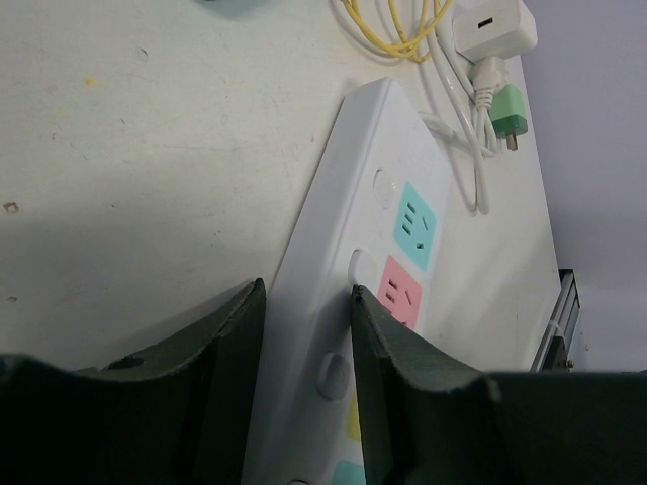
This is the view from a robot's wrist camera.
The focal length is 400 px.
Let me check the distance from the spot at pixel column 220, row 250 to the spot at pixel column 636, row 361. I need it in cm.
about 77.1 cm
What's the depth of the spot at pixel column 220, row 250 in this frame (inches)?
about 5.7 in
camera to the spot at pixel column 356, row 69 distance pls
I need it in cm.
about 22.2 cm
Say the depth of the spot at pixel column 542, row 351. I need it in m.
about 0.471 m
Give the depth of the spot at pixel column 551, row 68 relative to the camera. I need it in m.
about 0.577 m
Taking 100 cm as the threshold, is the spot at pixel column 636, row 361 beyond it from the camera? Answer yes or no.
no
